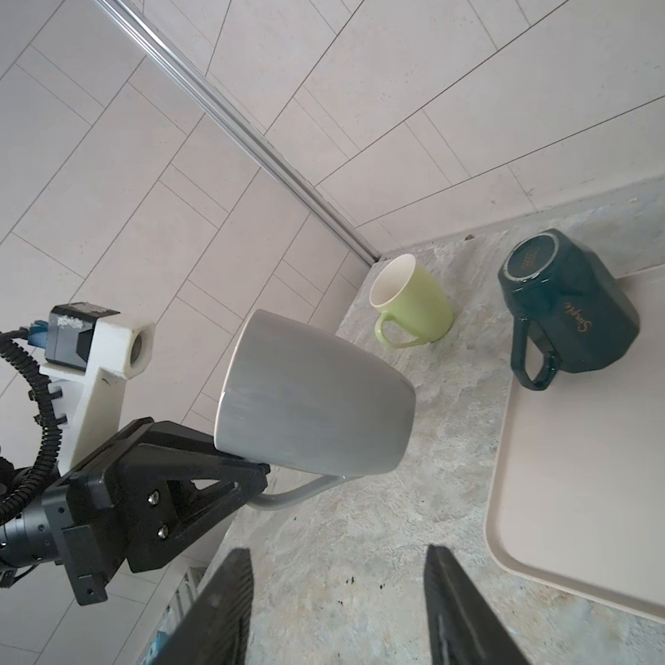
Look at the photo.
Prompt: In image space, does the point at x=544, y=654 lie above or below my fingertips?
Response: below

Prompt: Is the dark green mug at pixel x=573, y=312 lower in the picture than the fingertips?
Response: no

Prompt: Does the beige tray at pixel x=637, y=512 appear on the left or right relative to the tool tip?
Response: right

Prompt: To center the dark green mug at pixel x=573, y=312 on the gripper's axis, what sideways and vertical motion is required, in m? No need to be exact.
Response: 0.20 metres right and 0.03 metres down

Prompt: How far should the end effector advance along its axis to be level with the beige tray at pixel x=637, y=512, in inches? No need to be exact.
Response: 6 inches

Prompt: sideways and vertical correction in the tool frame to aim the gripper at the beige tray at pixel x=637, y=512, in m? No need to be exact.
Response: 0.22 metres right and 0.14 metres down

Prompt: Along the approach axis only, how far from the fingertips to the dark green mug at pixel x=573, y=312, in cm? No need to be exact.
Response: 24 centimetres

